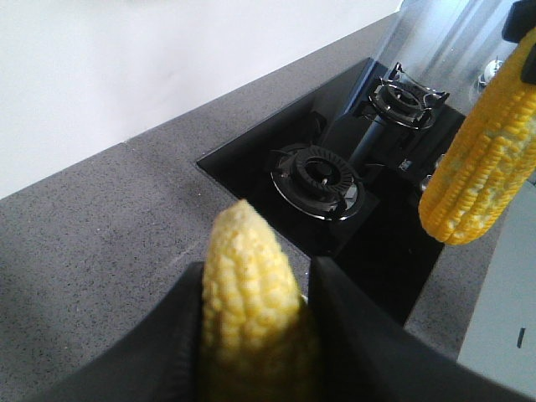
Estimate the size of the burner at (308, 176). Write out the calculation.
Actual size ≈ 17.9 cm
Endpoints: (272, 156), (360, 206)
Apparent size = √((360 - 272)² + (206 - 156)²) = 101 px
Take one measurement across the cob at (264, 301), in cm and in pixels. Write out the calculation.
Actual size ≈ 2.4 cm
Endpoints: (203, 301), (304, 301)
Apparent size = 304 - 203 = 101 px
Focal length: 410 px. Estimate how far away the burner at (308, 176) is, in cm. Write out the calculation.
Depth = focal length × actual size / apparent size = 410 × 17.9 / 101 = 72.7 cm
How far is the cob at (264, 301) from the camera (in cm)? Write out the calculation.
Depth = focal length × actual size / apparent size = 410 × 2.4 / 101 = 9.7 cm
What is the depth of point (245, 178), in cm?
69.9
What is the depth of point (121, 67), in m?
0.570
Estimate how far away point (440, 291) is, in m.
0.658
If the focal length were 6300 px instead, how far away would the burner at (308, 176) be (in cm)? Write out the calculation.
Depth = focal length × actual size / apparent size = 6300 × 17.9 / 101 = 1116.5 cm
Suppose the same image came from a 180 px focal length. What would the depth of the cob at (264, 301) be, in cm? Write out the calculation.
Depth = focal length × actual size / apparent size = 180 × 2.4 / 101 = 4.3 cm
